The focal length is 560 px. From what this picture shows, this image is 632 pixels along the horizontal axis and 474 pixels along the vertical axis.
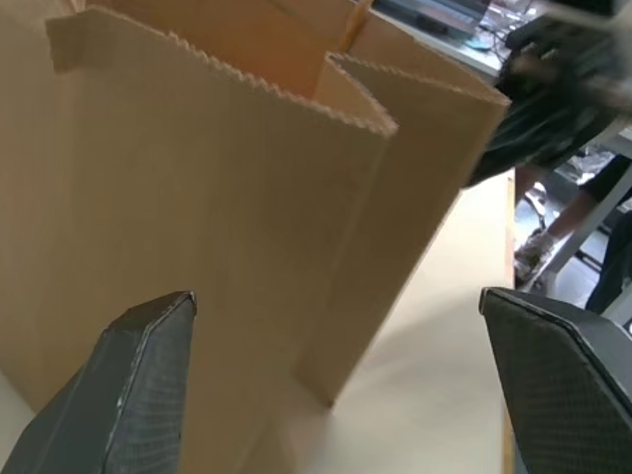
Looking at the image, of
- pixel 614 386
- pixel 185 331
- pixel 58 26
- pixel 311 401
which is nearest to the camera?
pixel 614 386

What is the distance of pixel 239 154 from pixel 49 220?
0.260 feet

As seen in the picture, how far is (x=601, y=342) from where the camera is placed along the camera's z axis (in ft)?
0.245

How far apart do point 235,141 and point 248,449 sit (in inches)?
3.30

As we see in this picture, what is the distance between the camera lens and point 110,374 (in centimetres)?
6.6

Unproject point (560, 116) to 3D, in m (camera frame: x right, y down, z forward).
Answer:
(0.121, -0.060, 0.286)

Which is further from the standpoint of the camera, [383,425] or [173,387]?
[383,425]

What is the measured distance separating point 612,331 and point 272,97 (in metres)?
0.069

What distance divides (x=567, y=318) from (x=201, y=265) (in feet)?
0.258

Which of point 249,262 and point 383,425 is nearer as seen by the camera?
point 249,262

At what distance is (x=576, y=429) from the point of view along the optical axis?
0.234 feet

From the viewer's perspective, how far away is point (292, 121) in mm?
106

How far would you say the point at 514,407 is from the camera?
90mm

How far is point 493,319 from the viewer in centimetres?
10.1

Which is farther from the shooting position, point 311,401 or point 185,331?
point 311,401

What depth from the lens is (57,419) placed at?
0.196 ft

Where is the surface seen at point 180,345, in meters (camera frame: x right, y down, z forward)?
(-0.022, 0.018, 0.088)

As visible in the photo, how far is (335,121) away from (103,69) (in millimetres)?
63

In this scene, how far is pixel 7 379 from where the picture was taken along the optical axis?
0.208m

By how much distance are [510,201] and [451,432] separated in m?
0.345

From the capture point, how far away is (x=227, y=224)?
0.396 ft

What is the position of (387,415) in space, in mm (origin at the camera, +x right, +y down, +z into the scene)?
(35, 89, 274)

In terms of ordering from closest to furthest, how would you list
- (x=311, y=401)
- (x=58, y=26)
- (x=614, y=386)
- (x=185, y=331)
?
(x=614, y=386) → (x=185, y=331) → (x=58, y=26) → (x=311, y=401)
